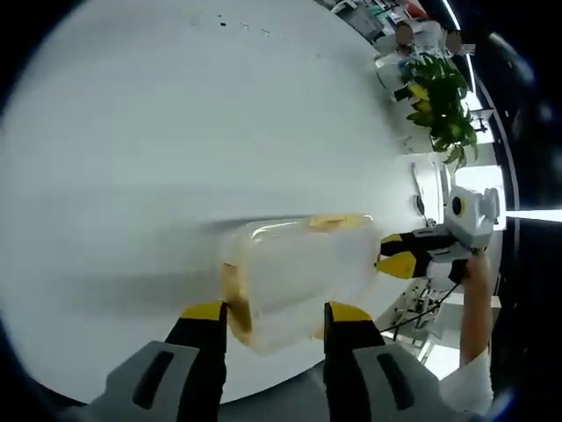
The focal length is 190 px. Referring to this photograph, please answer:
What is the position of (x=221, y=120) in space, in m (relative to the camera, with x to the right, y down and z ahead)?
(-0.062, -0.107, 0.178)

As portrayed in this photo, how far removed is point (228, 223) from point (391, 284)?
0.434m

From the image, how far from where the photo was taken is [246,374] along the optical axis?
18.2 centimetres

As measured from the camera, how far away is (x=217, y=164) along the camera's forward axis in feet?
0.579

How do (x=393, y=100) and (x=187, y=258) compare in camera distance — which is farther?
(x=393, y=100)

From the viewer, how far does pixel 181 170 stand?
157 millimetres

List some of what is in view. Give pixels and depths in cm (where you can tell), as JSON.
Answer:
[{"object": "potted plant", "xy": [435, 105]}, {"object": "clear container", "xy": [294, 277]}, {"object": "white tabletop", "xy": [176, 132], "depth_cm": 15.1}]

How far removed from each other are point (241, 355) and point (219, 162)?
8.98 inches

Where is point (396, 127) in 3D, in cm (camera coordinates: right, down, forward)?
(39.0, -29.8, 47.1)

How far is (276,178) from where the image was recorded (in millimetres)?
213

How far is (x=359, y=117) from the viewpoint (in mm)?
332

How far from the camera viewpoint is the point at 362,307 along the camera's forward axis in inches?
12.40

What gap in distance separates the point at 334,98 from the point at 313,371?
51.0 centimetres

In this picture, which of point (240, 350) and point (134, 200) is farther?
point (240, 350)

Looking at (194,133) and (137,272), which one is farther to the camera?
(194,133)

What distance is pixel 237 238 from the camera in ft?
0.609

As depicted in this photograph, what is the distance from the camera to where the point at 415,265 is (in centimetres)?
15.4

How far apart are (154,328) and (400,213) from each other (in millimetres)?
558
